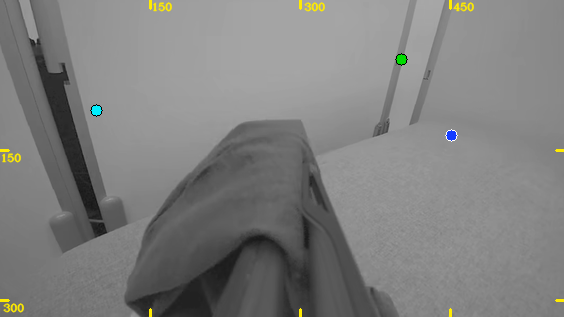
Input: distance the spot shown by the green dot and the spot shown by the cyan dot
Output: About 1.036 meters.
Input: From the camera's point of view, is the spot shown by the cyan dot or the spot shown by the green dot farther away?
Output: The spot shown by the green dot.
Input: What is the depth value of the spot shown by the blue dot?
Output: About 0.615 meters.
